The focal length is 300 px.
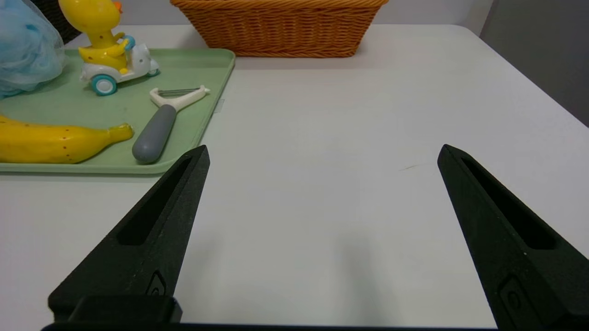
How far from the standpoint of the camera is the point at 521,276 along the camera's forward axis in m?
0.070

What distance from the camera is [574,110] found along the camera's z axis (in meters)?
0.691

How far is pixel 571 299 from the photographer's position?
0.199ft

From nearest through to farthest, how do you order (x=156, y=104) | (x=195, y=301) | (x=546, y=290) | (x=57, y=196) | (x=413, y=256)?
(x=546, y=290) → (x=195, y=301) → (x=413, y=256) → (x=57, y=196) → (x=156, y=104)

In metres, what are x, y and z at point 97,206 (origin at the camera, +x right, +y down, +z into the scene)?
(-0.162, 0.032, 0.241)

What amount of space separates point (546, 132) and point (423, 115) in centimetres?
12.1

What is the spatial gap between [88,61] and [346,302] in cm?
38.1

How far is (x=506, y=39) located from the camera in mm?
623

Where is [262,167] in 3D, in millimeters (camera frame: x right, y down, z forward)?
(-31, 0, 272)

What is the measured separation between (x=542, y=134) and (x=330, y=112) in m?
0.216

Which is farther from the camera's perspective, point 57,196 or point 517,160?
point 517,160

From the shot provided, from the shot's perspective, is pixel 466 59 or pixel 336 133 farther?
pixel 466 59

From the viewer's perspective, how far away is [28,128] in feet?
0.855

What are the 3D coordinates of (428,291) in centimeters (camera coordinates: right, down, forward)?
(8.2, 7.8, 18.5)

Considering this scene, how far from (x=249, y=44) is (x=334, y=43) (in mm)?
124

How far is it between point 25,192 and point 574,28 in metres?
0.883

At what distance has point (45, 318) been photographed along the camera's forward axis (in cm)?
17.8

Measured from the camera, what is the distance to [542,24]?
0.585 metres

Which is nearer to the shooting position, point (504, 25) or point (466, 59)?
point (466, 59)

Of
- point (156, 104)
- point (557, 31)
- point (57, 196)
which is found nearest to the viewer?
point (57, 196)

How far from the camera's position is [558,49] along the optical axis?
24.09 inches

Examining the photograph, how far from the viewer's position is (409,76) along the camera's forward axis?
40.1 centimetres

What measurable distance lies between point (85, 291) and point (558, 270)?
0.101 metres
